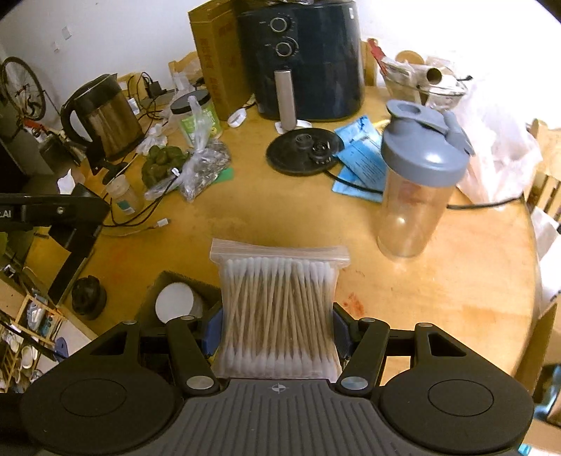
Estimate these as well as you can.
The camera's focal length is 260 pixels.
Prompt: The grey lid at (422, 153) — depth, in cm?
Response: 19.1cm

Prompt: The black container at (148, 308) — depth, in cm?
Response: 28.2cm

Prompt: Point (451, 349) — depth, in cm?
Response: 6.7cm

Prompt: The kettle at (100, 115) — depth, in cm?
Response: 56.4cm

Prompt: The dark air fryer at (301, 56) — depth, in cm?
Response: 41.6cm

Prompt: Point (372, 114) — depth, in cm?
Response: 54.8cm

